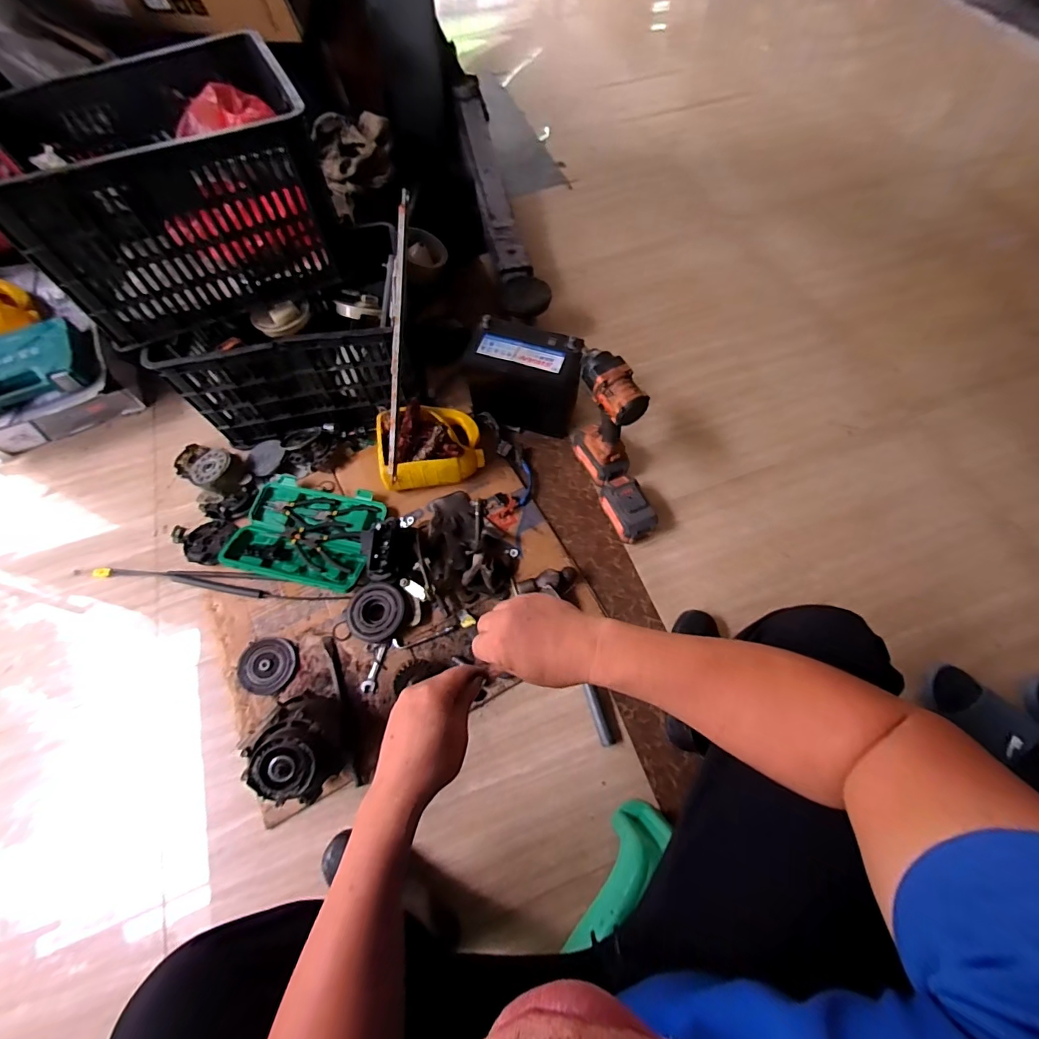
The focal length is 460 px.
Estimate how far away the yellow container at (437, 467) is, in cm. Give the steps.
Endpoints: (377, 452), (483, 452)
Real size ≈ 23.4 cm
Size in the image = 483 − 377 = 106 px
Depth = focal length × real size / size in the image = 460 × 23.4 / 106 = 101.5 cm
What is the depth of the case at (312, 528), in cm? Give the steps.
Endpoints: (228, 537), (367, 565)
Real size ≈ 30.3 cm
Size in the image = √((367 − 228)² + (565 − 537)²) = 142 px
Depth = focal length × real size / size in the image = 460 × 30.3 / 142 = 98.2 cm
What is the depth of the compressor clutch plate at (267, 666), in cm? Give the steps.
Endpoints: (236, 668), (299, 668)
Real size ≈ 12.3 cm
Size in the image = 299 − 236 = 63 px
Depth = focal length × real size / size in the image = 460 × 12.3 / 63 = 89.8 cm
